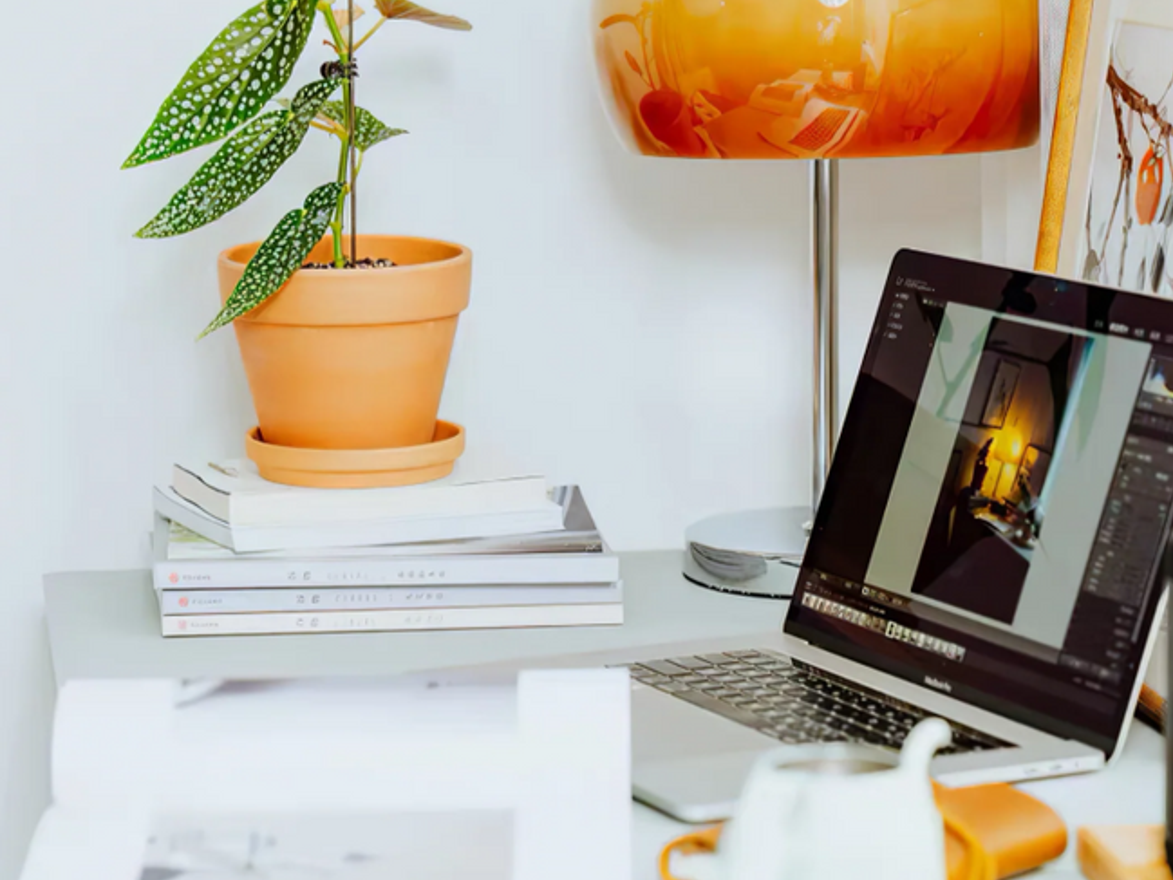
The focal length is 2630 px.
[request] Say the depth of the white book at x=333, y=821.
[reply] 106.6 cm.
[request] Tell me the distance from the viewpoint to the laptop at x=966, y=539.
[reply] 138.9 cm.
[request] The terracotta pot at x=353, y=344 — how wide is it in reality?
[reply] 14.9 cm.
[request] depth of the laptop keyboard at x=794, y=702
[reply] 136.6 cm.
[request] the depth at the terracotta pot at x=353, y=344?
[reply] 154.2 cm.
